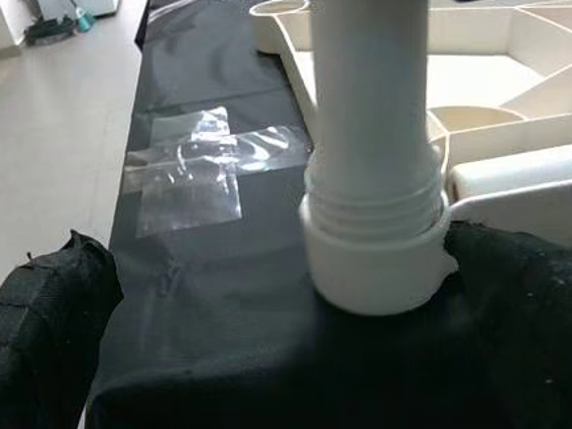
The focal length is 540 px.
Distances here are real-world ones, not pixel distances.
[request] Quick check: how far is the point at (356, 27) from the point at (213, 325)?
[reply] Approx. 13.0 cm
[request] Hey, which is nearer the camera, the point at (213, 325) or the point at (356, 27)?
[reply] The point at (356, 27)
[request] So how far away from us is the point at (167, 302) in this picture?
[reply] Approx. 23.7 cm
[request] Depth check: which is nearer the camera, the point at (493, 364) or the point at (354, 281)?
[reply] The point at (493, 364)
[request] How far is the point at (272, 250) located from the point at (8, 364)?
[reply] Approx. 20.1 cm
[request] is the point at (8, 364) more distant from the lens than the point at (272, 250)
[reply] No
